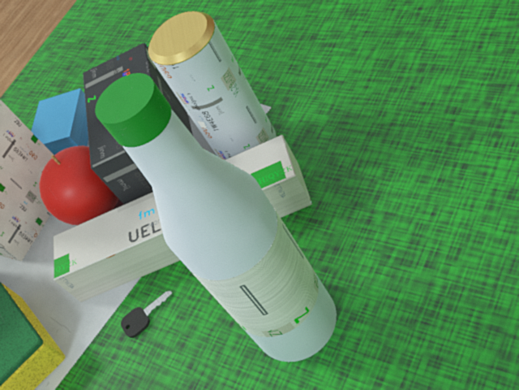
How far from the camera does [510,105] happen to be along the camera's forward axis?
518mm

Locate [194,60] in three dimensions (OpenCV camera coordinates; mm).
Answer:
(-46, -94, 484)

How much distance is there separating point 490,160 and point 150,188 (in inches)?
10.39

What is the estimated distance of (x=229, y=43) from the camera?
692 mm

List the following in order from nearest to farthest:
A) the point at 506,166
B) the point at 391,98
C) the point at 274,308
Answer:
the point at 274,308 → the point at 506,166 → the point at 391,98

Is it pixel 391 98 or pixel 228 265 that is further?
pixel 391 98

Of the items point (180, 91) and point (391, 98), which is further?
point (391, 98)

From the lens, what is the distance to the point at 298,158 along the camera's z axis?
1.864 feet

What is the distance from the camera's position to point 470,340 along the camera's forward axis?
42.6 centimetres

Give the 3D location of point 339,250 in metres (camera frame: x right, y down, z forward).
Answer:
(0.058, 0.040, 0.501)

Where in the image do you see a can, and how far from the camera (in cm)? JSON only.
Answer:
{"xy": [210, 84], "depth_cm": 50.2}

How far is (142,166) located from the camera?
32.9 cm

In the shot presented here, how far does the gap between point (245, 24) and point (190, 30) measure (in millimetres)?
218

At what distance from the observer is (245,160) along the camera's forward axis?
0.53 meters

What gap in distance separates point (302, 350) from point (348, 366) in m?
0.03

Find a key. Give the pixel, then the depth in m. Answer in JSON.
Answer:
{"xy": [141, 317], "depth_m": 0.530}

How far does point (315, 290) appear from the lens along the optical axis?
1.427ft

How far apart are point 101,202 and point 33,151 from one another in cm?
9.0

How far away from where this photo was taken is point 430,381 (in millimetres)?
421
